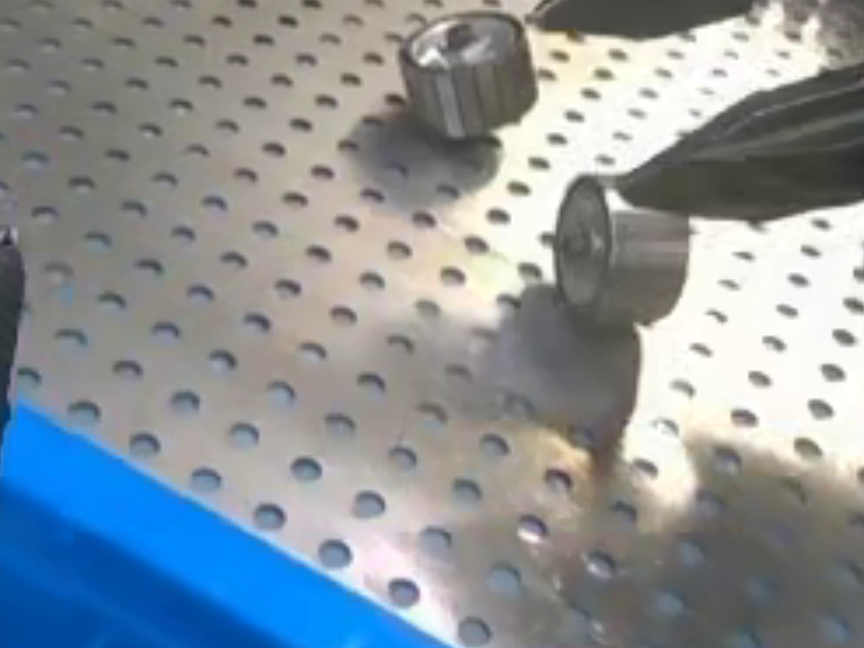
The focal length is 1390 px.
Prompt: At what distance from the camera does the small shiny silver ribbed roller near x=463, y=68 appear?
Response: 37.6 cm

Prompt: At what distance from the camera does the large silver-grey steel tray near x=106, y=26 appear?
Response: 41.4 cm

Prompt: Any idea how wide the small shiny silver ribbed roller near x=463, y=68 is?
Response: 3.5 cm

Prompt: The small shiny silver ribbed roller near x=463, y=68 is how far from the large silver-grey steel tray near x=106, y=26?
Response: 10.9 cm

